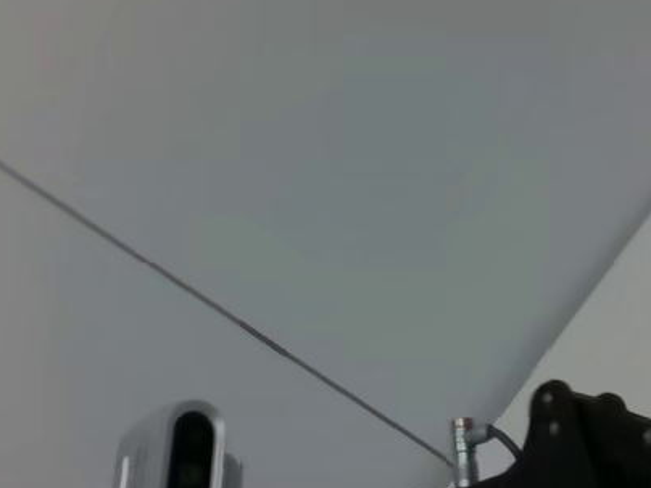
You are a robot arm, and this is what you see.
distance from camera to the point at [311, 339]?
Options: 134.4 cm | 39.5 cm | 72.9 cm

72.9 cm

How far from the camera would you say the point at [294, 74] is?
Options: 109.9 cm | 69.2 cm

69.2 cm

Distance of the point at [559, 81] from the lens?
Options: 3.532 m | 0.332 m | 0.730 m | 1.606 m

0.730 m

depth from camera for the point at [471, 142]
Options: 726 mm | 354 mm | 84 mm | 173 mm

726 mm

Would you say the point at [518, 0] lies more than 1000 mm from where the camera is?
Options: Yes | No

No

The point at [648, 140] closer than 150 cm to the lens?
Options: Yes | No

Yes

